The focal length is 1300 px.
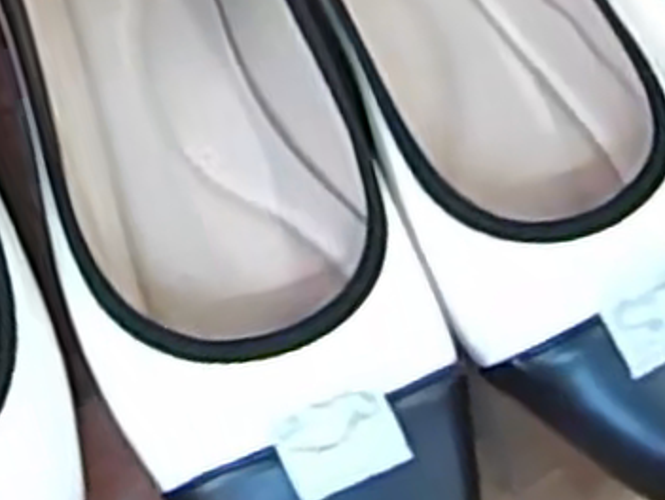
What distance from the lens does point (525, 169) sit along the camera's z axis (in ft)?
1.16

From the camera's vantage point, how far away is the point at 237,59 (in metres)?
0.35

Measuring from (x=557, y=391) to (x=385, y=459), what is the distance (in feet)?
0.15

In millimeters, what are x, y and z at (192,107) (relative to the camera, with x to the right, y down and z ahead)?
(-38, -38, 345)

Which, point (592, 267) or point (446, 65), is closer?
point (592, 267)

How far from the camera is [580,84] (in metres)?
0.36

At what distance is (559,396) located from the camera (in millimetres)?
315

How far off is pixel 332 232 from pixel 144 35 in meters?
0.07

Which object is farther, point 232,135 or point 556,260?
point 232,135

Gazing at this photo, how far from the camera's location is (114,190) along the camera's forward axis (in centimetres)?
33.7

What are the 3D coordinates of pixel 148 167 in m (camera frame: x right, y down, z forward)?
(-0.049, -0.022, 0.340)

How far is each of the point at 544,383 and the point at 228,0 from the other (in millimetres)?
130

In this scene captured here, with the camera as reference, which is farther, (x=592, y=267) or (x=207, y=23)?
(x=207, y=23)

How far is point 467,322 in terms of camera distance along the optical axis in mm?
319

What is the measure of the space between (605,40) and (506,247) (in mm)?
80

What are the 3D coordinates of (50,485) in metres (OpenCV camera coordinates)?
(-0.068, 0.057, 0.310)

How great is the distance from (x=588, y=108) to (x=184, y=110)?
11.0 cm

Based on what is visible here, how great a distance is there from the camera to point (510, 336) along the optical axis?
316mm

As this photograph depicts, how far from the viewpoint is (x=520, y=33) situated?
36.4cm

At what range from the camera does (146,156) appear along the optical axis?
1.115ft

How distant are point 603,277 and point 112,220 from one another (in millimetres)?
124
